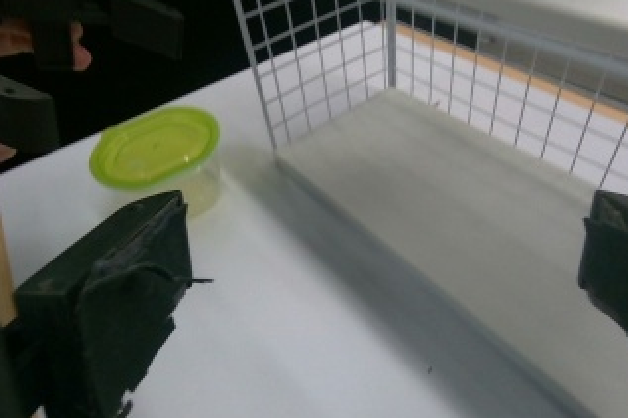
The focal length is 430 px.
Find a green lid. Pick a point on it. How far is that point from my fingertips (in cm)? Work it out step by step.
Where the fingertips would meet: pixel (382, 209), depth ≈ 11.2 cm
Green lid: pixel (155, 147), depth ≈ 35.1 cm
Forward = object depth - fingertip depth = 35.1 - 11.2 = 23.9 cm
Right of the fingertips ≈ -16.6 cm
Down from the fingertips ≈ -3.6 cm
Straight-line distance = √(forward² + right² + down²) = √(23.9² + (-16.6)² + (-3.6)²) = 29.3 cm
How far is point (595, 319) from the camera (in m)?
0.251
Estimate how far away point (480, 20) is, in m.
0.154
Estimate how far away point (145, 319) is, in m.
0.071
